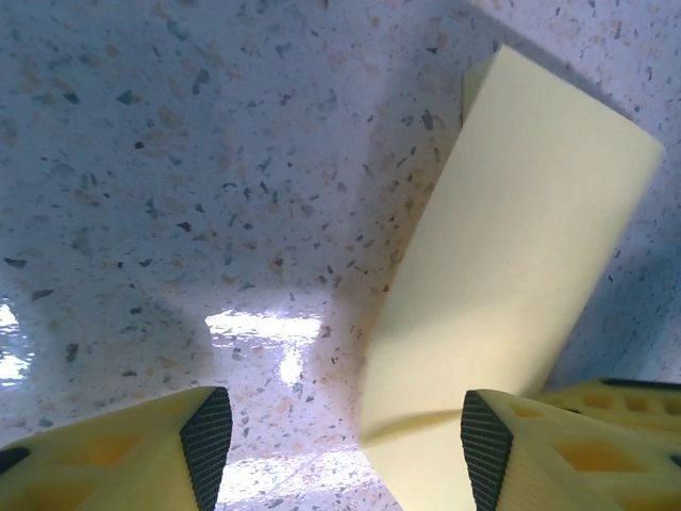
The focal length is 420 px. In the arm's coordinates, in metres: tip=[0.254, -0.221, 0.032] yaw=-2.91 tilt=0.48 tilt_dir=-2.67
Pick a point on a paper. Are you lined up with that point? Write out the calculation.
Paper: pixel (547, 172)
Going straight down, the gripper lands at: (308, 354)
Offset right in the picture ≈ 0.074 m
Offset up in the picture ≈ 0.044 m
Picture right, in the arm's axes = (cos(yaw), sin(yaw)) = (cos(-2.91), sin(-2.91)) = (-0.973, -0.230)
Picture up, in the arm's axes = (-sin(yaw), cos(yaw)) = (0.230, -0.973)
Move = offset right * picture right + offset up * picture up = 0.074 * (-0.973, -0.230) + 0.044 * (0.230, -0.973) = (-0.062, -0.060) m
New position = tip + move = (0.254, -0.221) + (-0.062, -0.060) = (0.192, -0.281) m
Distance to move = sqrt((-0.062)^2 + (-0.060)^2) = 0.086 m
Lined up (within 0.02 m)? 0.086 >= 0.02, so no
